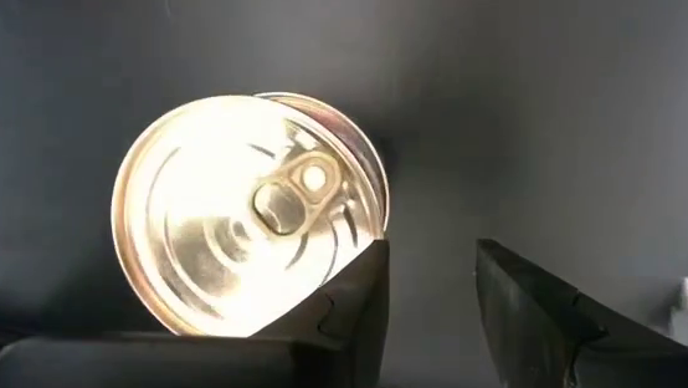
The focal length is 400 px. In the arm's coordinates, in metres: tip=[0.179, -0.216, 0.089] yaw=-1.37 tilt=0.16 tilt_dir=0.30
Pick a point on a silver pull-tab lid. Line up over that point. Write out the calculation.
Silver pull-tab lid: pixel (251, 212)
Where the gripper would land: (407, 187)
Error right in the picture ≈ -0.051 m
Error up in the picture ≈ 0.009 m (as if seen from straight overhead; perspective puts the point's pixel below the landing spot)
Picture right, in the arm's axes = (cos(yaw), sin(yaw)) = (cos(-1.37), sin(-1.37)) = (0.199, -0.980)
Picture up, in the arm's axes = (-sin(yaw), cos(yaw)) = (0.980, 0.199)
Move = error right × picture right + error up × picture up = -0.051 × (0.199, -0.980) + 0.009 × (0.980, 0.199) = (-0.001, 0.052) m
Target = tip + move = (0.179, -0.216) + (-0.001, 0.052) = (0.178, -0.164) m
Length of the move = √((-0.001)² + 0.052²) = 0.052 m
Already lined up (within 0.02 m)? 0.052 ≥ 0.02, so no
